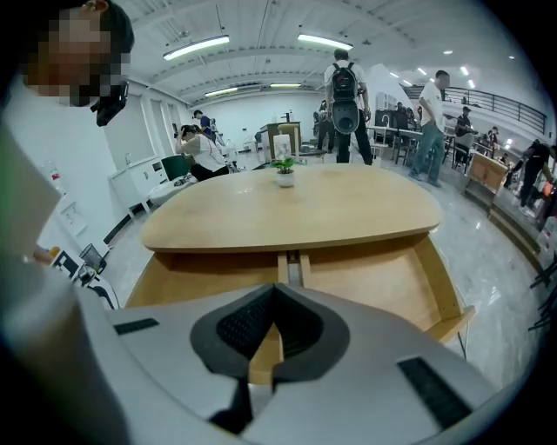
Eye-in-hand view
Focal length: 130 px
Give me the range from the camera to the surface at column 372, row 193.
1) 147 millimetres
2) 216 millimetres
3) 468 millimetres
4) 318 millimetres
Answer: 4)
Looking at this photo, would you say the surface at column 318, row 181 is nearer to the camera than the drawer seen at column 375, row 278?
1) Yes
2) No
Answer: 2)
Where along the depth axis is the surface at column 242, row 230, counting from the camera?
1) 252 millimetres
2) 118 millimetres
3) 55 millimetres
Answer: 1)
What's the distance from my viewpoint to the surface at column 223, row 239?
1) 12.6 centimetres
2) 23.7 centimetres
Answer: 2)
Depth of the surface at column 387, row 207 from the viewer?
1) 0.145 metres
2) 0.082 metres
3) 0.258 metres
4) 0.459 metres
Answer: 3)
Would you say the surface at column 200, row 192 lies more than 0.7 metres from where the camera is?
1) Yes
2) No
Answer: 2)
